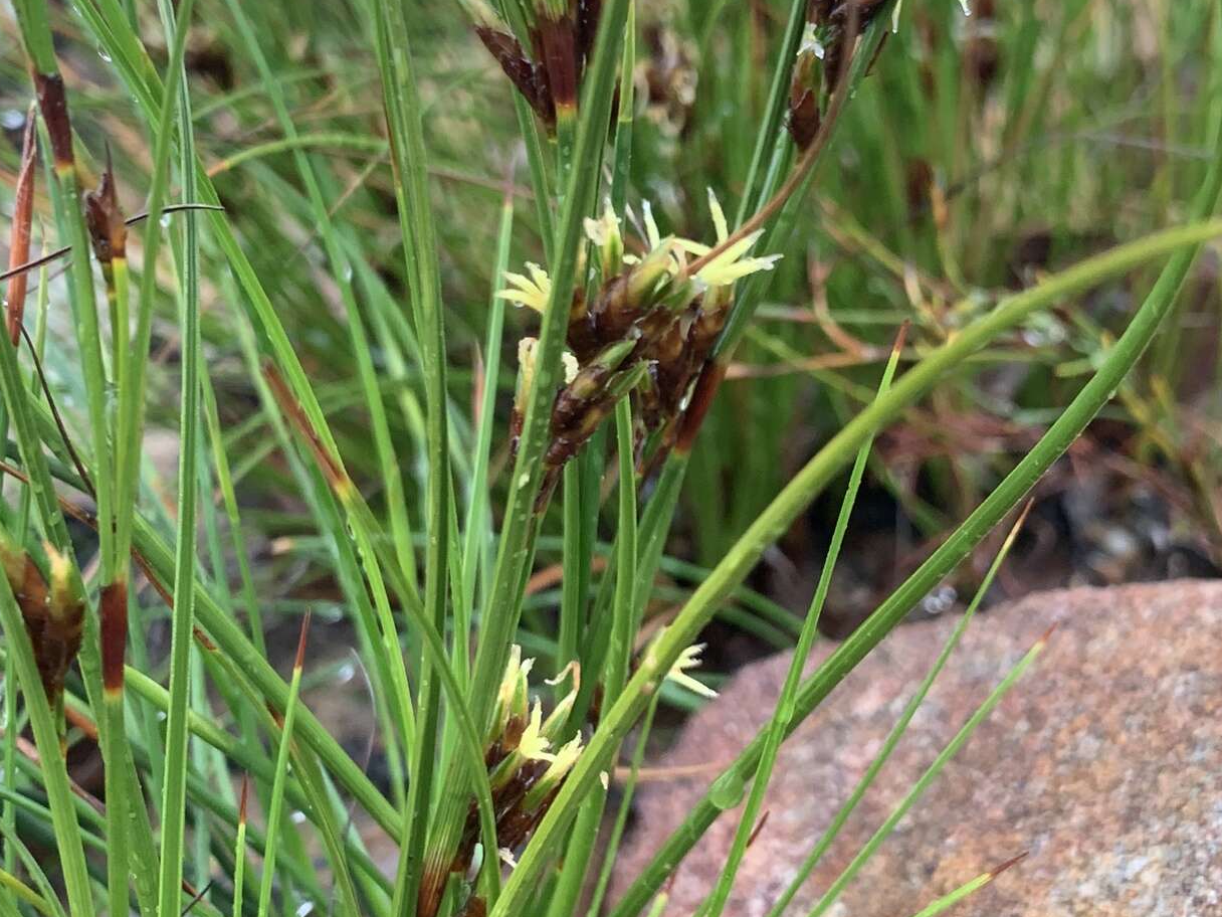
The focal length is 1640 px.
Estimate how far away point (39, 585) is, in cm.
13.0
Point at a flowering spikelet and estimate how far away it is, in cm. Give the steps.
Position in the image: (633, 327)
Endpoints: (542, 500), (726, 217)
Size in pixels = sqrt((726 - 542)^2 + (500 - 217)^2) = 338 px
Actual size ≈ 2.7 cm
Depth = focal length * actual size / size in pixels = 1640 * 2.7 / 338 = 13.1 cm
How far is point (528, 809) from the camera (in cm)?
15.0
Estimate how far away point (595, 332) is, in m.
0.133
